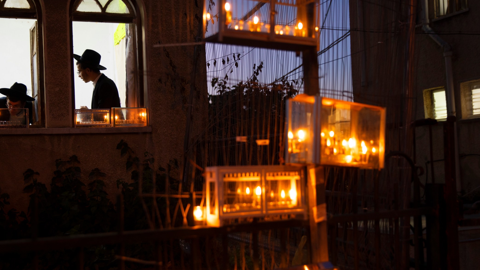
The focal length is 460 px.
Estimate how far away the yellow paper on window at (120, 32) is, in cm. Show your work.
Opposite edges: (119, 23), (119, 43)
Physical span ~ 31.5 cm
Span in pixels = 43 - 23 = 20 px
Distance = focal length * physical span / span in pixels = 460 * 31.5 / 20 = 724.5 cm
